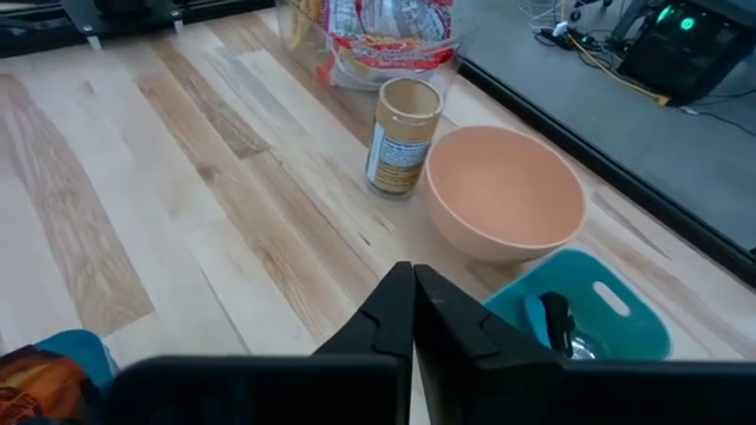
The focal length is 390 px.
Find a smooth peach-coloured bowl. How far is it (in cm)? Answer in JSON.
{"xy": [506, 195], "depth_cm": 41.0}
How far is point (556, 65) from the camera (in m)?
2.49
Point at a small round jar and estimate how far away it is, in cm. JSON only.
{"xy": [402, 137], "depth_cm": 33.9}
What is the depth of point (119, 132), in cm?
41.2
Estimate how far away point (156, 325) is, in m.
0.29
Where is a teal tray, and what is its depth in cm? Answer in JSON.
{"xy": [579, 312], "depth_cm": 34.4}
